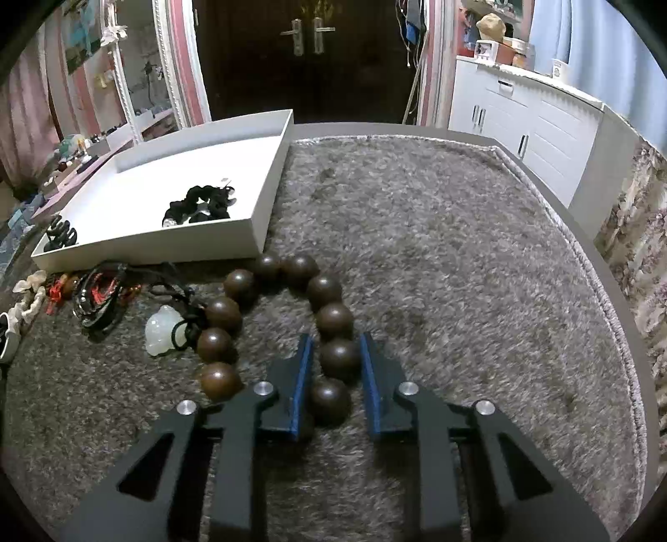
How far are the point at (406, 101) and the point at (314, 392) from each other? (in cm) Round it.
184
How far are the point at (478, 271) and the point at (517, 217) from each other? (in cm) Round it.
10
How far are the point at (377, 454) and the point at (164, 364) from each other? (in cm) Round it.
12
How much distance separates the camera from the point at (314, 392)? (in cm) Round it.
10
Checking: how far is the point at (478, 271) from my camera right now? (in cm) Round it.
15
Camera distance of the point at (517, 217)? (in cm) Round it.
19
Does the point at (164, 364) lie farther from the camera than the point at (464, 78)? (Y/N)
N
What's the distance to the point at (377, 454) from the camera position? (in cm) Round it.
9
